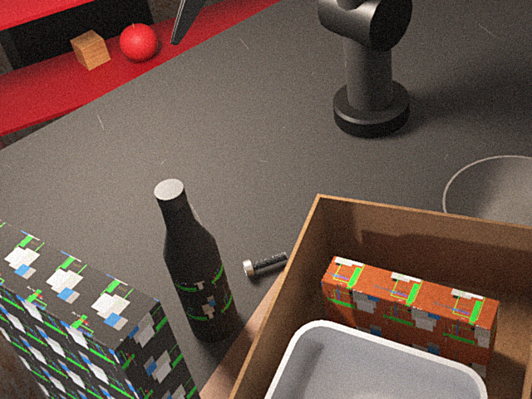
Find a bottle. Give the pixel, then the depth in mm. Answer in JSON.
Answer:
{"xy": [195, 267], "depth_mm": 779}

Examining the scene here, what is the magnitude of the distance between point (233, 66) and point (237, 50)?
4.8 centimetres

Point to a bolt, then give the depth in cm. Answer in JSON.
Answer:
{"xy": [263, 263], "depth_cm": 93.2}

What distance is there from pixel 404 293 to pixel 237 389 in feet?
0.679

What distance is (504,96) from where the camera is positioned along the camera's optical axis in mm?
1111

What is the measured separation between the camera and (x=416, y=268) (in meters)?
0.883

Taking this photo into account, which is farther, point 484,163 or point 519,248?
point 484,163

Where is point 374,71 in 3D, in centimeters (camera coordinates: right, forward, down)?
(15.3, 103.1, -18.0)

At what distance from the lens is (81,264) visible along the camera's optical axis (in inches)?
23.58

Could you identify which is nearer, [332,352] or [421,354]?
[421,354]

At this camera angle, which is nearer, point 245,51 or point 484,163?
point 484,163

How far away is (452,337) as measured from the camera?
2.497 ft

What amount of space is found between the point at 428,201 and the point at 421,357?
14.13 inches

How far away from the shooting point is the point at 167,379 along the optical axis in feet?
1.984

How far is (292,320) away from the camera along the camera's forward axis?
2.692ft

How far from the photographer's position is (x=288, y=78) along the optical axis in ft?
4.034

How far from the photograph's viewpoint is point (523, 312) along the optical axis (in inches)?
32.87

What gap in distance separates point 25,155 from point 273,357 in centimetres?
62.6

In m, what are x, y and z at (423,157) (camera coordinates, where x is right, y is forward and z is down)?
(0.226, 1.045, -0.060)
